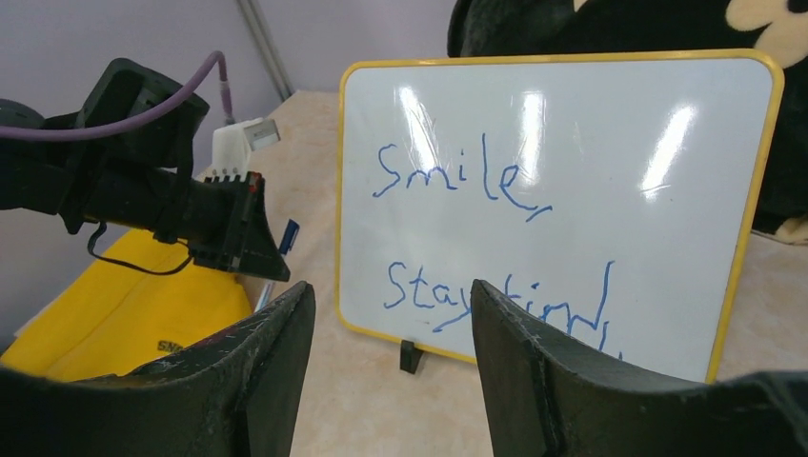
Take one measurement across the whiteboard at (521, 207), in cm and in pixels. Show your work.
Real size ~ 34.8 cm
Opposite edges: (337, 200), (751, 216)
Size in pixels = sqrt((751 - 337)**2 + (216 - 200)**2) = 414 px
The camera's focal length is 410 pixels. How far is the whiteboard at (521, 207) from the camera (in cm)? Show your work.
Depth = focal length * real size / size in pixels = 410 * 34.8 / 414 = 34.5 cm
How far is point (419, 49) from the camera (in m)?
0.778
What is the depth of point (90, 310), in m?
0.528
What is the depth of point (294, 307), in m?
0.112
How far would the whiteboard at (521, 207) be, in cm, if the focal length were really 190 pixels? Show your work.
Depth = focal length * real size / size in pixels = 190 * 34.8 / 414 = 16.0 cm
